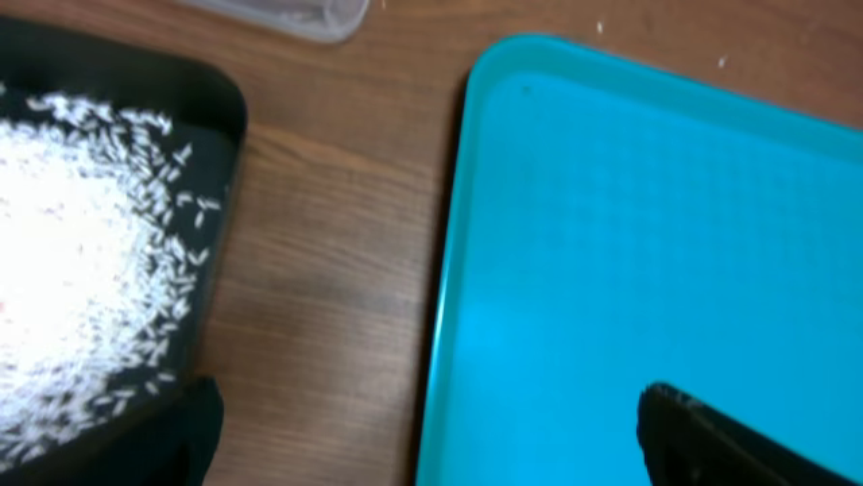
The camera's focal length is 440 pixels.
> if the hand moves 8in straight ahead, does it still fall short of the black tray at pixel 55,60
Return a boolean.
false
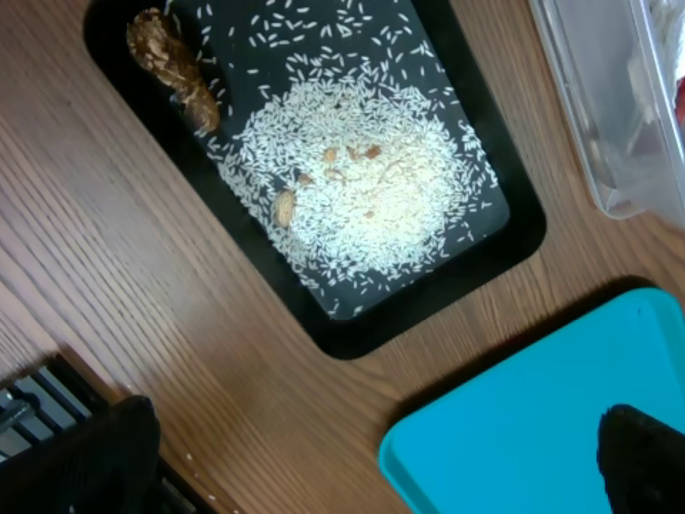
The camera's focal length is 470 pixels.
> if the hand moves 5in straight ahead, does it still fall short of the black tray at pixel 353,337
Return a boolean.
true
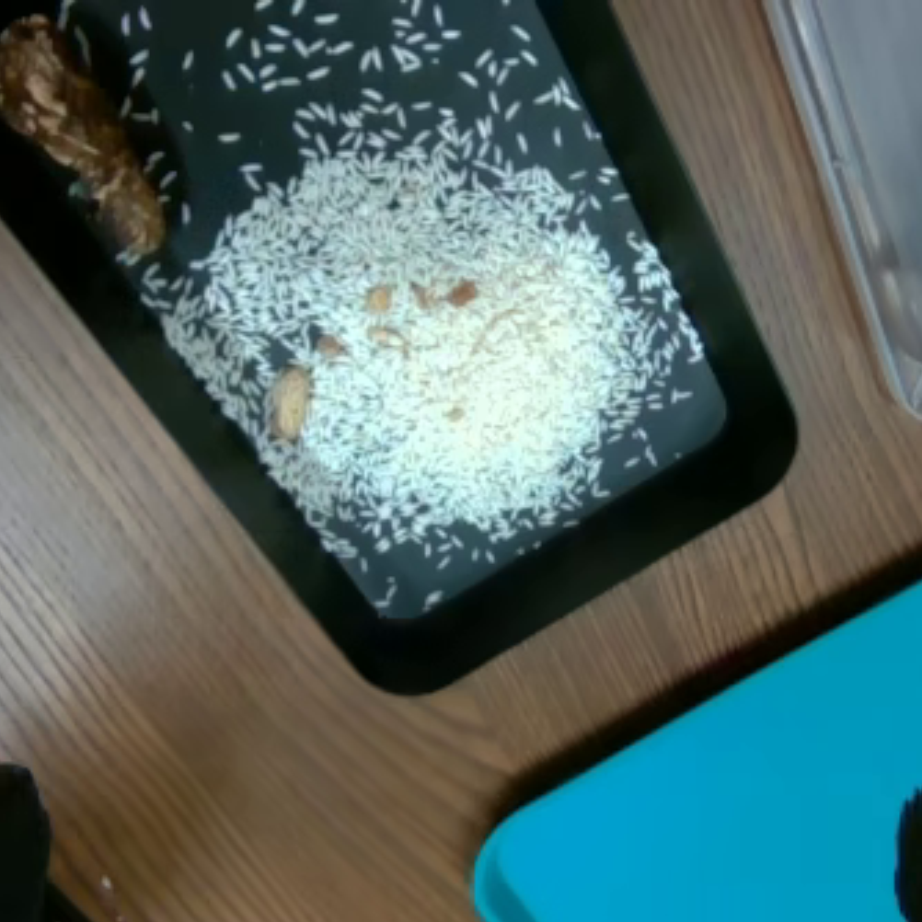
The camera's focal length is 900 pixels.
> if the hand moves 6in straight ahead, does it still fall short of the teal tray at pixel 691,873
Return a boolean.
true
